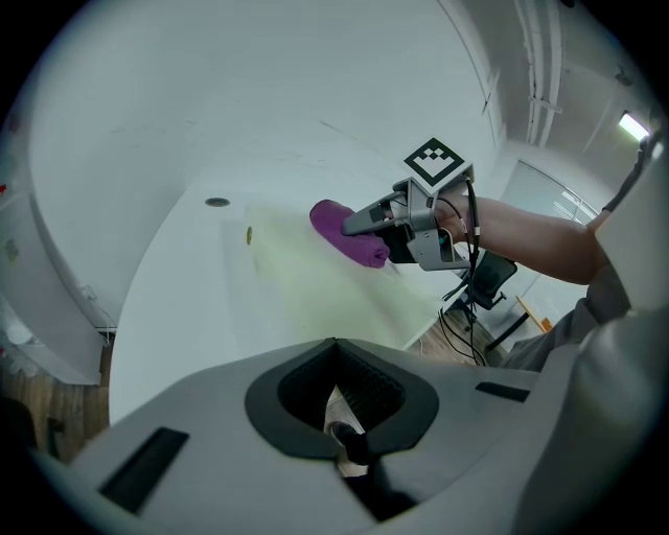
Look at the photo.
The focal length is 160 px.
Can you tell how far the cloth at pixel x=336, y=236 is from the camera (inches)?

Looking through the camera, the cloth at pixel x=336, y=236 is about 10.2 inches away.

Which object, the spot at pixel x=253, y=291 or the spot at pixel x=212, y=211, has more distance to the camera?

Checking the spot at pixel x=253, y=291 against the spot at pixel x=212, y=211, the farther from the camera turns out to be the spot at pixel x=212, y=211.

If I'm looking through this camera, how far away is the spot at pixel x=254, y=340 (inches)?

The distance from the camera to the spot at pixel x=254, y=340 comes out to 6.2 inches.

What's the length of the vector from the spot at pixel x=206, y=270 to the cloth at pixel x=336, y=236 (inches)?

The 3D distance between the spot at pixel x=206, y=270 and the cloth at pixel x=336, y=236 comes to 8.3 inches.

Which has the larger depth value, the spot at pixel x=206, y=270 or the spot at pixel x=243, y=339?

In this photo, of the spot at pixel x=206, y=270 and the spot at pixel x=243, y=339, the more distant one is the spot at pixel x=206, y=270.

How far away from the viewer does the spot at pixel x=287, y=140 sit (inches)?

The spot at pixel x=287, y=140 sits 17.4 inches from the camera.

